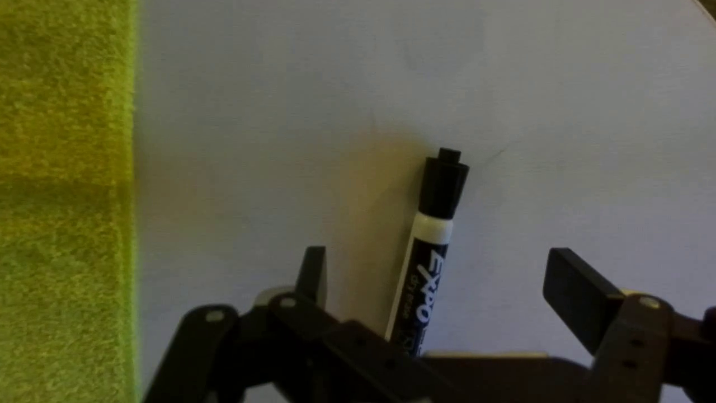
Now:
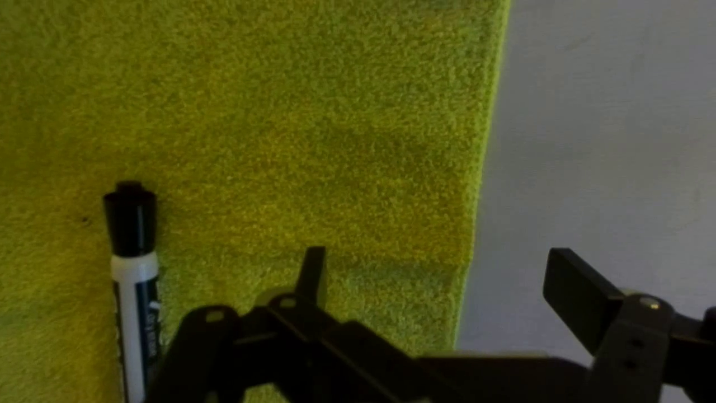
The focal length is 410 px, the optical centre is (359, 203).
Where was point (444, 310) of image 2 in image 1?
[109, 243]
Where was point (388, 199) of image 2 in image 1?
[13, 104]
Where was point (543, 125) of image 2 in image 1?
[193, 28]
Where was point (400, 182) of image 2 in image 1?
[26, 83]
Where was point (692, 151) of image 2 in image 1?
[354, 71]
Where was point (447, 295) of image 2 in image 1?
[110, 224]
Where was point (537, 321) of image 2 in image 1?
[225, 254]
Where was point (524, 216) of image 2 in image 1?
[190, 133]
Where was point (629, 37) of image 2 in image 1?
out of view
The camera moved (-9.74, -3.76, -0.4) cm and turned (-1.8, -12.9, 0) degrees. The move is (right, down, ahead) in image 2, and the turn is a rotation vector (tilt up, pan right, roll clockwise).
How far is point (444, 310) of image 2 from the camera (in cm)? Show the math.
In image 1: (109, 243)
Lens distortion: small
With the camera's turn undone = (109, 243) rotated by (1.8, 12.9, 0) degrees = (222, 227)
Parallax in x = 222 - 444 = -222 px
Pixels from centre = 222 - 359 = -137 px
Depth = (focal length * move right - pixels from centre * move ahead) / parallax = (410 * (-9.74) - (-137) * (-0.4)) / (-222) = (-3993.4 - 54.8) / (-222) = -4048.2 / (-222) = 18.2 cm
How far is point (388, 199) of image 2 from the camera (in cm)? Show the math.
In image 1: (13, 104)
Lens distortion: small
With the camera's turn undone = (13, 104) rotated by (1.8, 12.9, 0) degrees = (146, 105)
Parallax in x = 146 - 388 = -242 px
Pixels from centre = 146 - 359 = -213 px
Depth = (focal length * move right - pixels from centre * move ahead) / parallax = (410 * (-9.74) - (-213) * (-0.4)) / (-242) = (-3993.4 - 85.2) / (-242) = -4078.6 / (-242) = 16.9 cm
